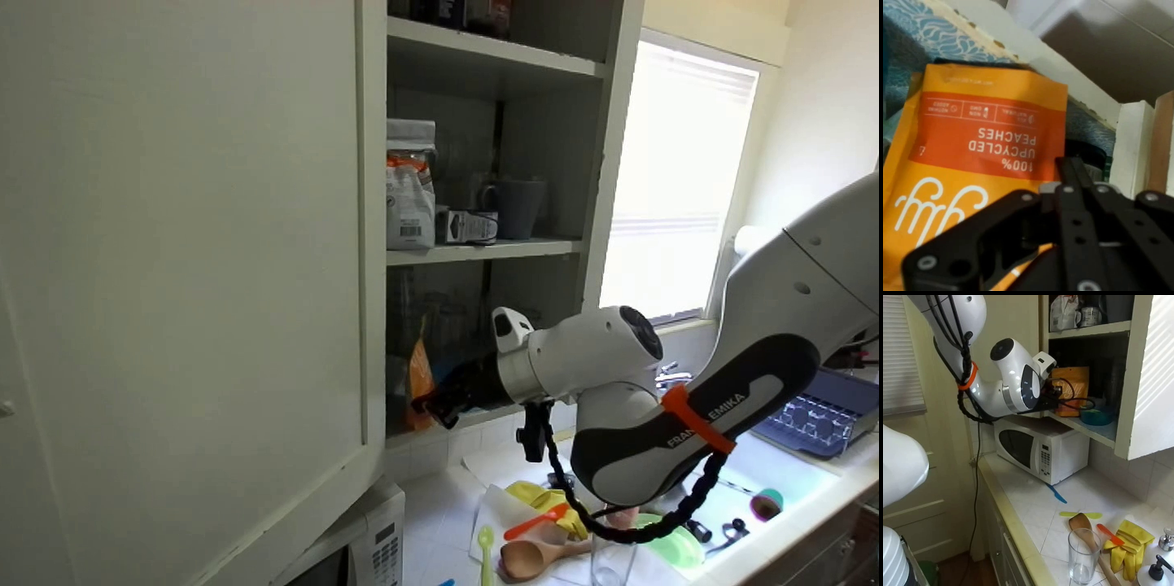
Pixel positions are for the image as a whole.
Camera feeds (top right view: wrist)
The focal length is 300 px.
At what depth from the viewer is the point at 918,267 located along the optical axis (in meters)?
0.082

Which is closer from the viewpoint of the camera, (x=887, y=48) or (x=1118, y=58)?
(x=887, y=48)

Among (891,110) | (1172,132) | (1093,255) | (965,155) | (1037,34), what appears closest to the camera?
(1093,255)

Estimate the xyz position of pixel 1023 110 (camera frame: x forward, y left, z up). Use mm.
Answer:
(169, 3, 20)

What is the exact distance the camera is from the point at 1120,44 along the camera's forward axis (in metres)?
0.292

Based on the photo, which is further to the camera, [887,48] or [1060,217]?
[887,48]

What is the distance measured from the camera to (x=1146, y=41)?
282mm

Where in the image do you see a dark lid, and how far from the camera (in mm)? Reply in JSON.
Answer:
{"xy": [1088, 149], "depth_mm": 291}

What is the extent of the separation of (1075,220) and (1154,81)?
289 millimetres

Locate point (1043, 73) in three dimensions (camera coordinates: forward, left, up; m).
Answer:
(0.184, -0.009, 0.045)

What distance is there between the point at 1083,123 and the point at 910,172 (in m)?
0.139

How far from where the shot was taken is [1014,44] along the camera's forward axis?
166mm

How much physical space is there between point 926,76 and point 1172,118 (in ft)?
0.534

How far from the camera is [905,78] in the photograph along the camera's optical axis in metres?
0.227

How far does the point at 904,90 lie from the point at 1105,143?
7.35 inches

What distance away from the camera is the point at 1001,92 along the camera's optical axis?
16.8cm

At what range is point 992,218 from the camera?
105mm

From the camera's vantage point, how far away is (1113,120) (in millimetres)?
239
